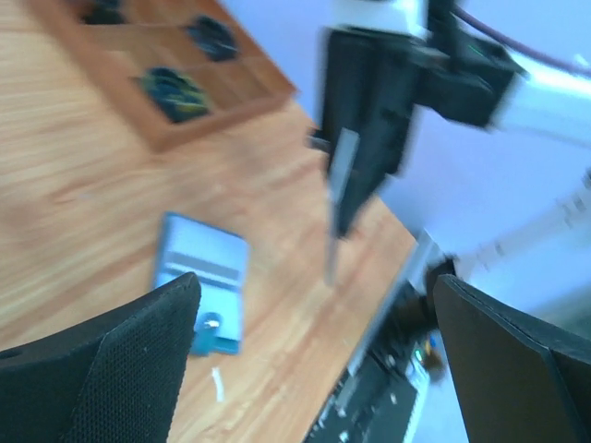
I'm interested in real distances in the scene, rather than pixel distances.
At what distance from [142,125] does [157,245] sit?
0.170 metres

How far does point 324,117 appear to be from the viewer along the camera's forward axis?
293 mm

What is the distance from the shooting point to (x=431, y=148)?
0.818 metres

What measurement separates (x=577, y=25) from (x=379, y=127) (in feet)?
1.988

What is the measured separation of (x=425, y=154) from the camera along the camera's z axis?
0.829 metres

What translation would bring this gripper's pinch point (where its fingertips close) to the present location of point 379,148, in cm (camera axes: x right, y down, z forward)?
(4.6, -6.7, 10.4)

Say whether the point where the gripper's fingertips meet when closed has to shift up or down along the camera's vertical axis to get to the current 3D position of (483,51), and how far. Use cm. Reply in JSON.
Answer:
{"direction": "up", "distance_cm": 15.6}

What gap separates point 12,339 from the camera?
32.8cm

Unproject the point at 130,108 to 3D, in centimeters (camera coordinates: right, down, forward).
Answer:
(-20.9, -14.4, 52.0)

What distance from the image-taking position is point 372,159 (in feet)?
0.827

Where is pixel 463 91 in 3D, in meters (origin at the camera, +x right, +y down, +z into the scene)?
(0.132, -0.102, 0.305)

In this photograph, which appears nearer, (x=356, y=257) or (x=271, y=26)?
(x=356, y=257)

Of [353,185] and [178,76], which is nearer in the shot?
[353,185]

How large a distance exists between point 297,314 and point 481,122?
323mm

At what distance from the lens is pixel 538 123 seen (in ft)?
1.101

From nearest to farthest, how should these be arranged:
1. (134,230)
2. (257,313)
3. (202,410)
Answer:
1. (202,410)
2. (134,230)
3. (257,313)

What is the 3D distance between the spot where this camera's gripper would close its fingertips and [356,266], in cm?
52.3

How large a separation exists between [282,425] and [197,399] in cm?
10.1

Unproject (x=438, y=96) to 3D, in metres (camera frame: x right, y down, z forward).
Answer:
(0.113, -0.099, 0.308)

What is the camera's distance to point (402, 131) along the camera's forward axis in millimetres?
276

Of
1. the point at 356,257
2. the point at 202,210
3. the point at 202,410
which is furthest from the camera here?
the point at 356,257

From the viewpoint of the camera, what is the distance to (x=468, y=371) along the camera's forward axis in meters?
0.110

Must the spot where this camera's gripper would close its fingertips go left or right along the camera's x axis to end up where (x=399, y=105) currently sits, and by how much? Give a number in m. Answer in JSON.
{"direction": "right", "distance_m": 0.057}

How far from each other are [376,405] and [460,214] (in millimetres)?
487

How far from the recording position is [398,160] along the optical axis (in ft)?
0.961

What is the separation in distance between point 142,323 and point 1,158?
400 millimetres

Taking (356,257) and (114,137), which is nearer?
(114,137)
